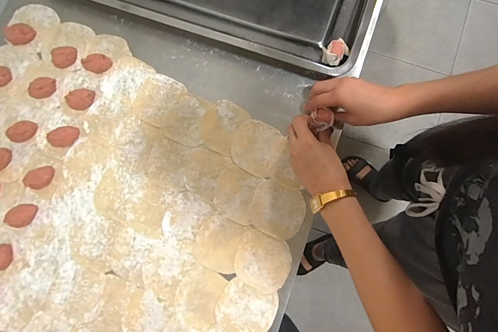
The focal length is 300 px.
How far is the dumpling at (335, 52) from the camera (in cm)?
48.4
